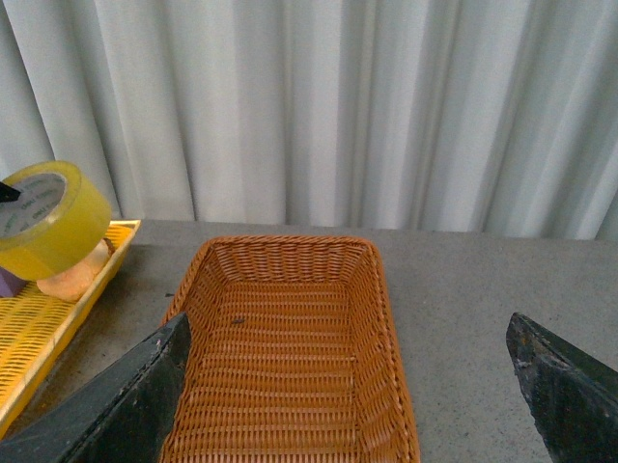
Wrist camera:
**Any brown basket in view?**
Yes

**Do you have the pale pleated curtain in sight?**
Yes

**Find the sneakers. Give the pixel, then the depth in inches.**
No sneakers in view, so I can't say.

